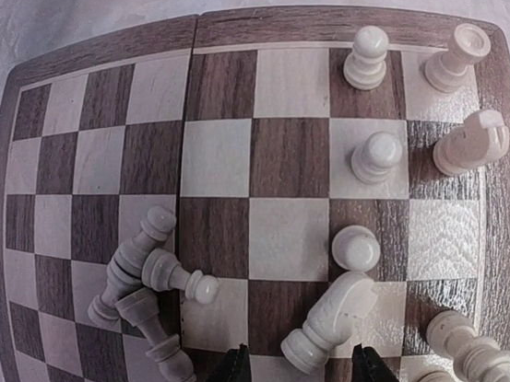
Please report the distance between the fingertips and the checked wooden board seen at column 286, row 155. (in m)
I estimate 0.073 metres.
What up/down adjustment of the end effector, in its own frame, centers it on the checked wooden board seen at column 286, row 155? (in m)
The gripper should go 0.049 metres up.
